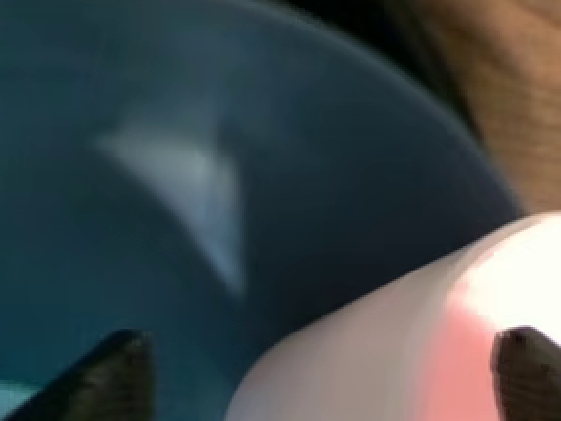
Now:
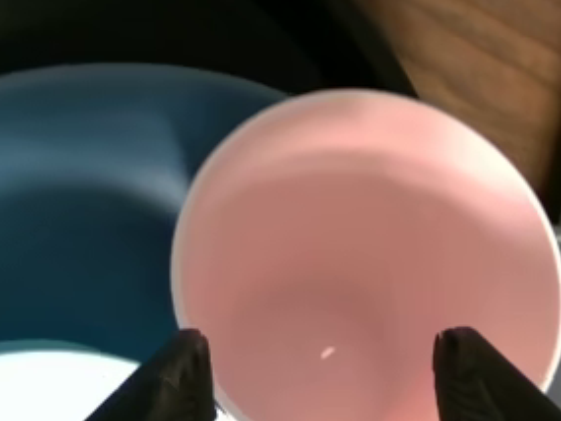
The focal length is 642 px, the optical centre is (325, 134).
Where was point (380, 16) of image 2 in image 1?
out of view
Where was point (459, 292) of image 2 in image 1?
hidden
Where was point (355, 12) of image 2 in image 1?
out of view
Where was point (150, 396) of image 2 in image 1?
on the gripper
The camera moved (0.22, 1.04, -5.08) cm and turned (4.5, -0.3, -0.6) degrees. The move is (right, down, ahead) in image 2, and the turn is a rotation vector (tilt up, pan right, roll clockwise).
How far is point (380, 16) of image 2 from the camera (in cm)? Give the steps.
Match in image 1: out of view, so can't triangulate
Estimated depth ≈ 21.8 cm
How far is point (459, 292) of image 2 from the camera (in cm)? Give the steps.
Match in image 1: hidden, so can't triangulate
Estimated depth ≈ 14.4 cm
